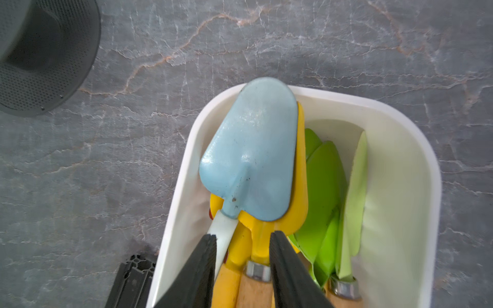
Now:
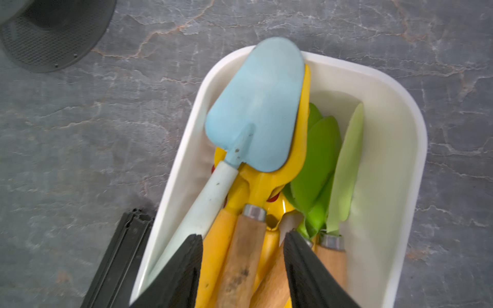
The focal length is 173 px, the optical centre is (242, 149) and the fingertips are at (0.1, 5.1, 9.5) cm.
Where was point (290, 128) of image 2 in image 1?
[289, 172]
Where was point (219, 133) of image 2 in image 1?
[214, 178]
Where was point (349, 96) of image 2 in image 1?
[349, 123]
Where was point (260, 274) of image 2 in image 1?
out of view
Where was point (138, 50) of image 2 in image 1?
[125, 86]
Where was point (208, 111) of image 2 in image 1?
[201, 157]
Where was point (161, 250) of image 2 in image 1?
out of view
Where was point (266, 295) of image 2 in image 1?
out of view
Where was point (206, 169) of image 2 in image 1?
[203, 210]
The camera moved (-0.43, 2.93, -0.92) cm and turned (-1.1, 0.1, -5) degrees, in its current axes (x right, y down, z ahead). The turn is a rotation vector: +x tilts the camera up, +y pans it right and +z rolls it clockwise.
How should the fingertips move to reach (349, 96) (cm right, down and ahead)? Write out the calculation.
Same point in image 1: (349, 123)
Lens distortion: small
Without the rotation = (349, 123) rotated by (1.1, -0.1, 5) degrees = (351, 129)
Disparity in y = 129 - 96 = 33 px
Pixels from centre = 129 - 149 = -20 px
Depth = (focal length * move down - pixels from centre * move ahead) / disparity = (173 * 2.93 - (-20) * (-0.92)) / 33 = (506.89 - 18.4) / 33 = 488.49 / 33 = 14.8 cm
Right of the camera: about 9.2 cm
Down from the camera: about -4.2 cm
From the fingertips = (right, down, depth) - fingertips = (9.2, -4.2, 14.8) - (0.1, 5.1, 9.5) = (9.1, -9.3, 5.3) cm
Is that point where the fingertips would close? no
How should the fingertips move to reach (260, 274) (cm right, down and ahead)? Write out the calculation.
Same point in image 1: out of view, so can't triangulate
Depth: about 13.6 cm
Right of the camera: about 1.4 cm
Down from the camera: about 9.2 cm
From the fingertips = (right, down, depth) - fingertips = (1.4, 9.2, 13.6) - (0.1, 5.1, 9.5) = (1.3, 4.1, 4.1) cm
Is that point where the fingertips would close? no
